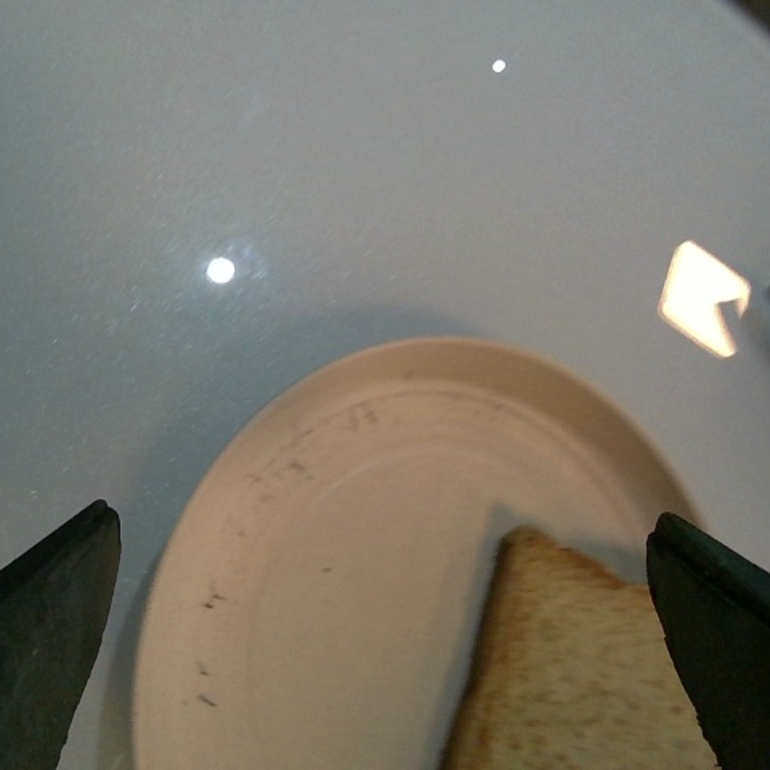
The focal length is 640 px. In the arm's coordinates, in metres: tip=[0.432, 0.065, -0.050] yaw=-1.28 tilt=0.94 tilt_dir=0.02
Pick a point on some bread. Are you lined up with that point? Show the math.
Bread: pixel (579, 676)
Going straight down, the gripper lands at: (214, 580)
Gap right in the image ≈ 0.124 m
Gap up in the image ≈ -0.027 m
Image right, in the arm's axes = (cos(yaw), sin(yaw)) = (cos(-1.28), sin(-1.28)) = (0.287, -0.958)
Image up, in the arm's axes = (-sin(yaw), cos(yaw)) = (0.958, 0.287)
Move = gap right × image right + gap up × image up = 0.124 × (0.287, -0.958) + (-0.027) × (0.958, 0.287) = (0.010, -0.127) m
Target = tip + move = (0.432, 0.065) + (0.010, -0.127) = (0.442, -0.062) m
Length of the move = √(0.010² + (-0.127)²) = 0.127 m
Lined up (within 0.02 m)? 0.127 ≥ 0.02, so no
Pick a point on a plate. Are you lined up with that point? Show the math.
Plate: pixel (323, 547)
Going straight down, the gripper lands at: (214, 580)
Gap right in the image ≈ 0.038 m
Gap up in the image ≈ 0.014 m
Image right, in the arm's axes = (cos(yaw), sin(yaw)) = (cos(-1.28), sin(-1.28)) = (0.287, -0.958)
Image up, in the arm's axes = (-sin(yaw), cos(yaw)) = (0.958, 0.287)
Move = gap right × image right + gap up × image up = 0.038 × (0.287, -0.958) + 0.014 × (0.958, 0.287) = (0.024, -0.032) m
Target = tip + move = (0.432, 0.065) + (0.024, -0.032) = (0.456, 0.033) m
Length of the move = √(0.024² + (-0.032)²) = 0.040 m
Lined up (within 0.02 m)? 0.040 ≥ 0.02, so no
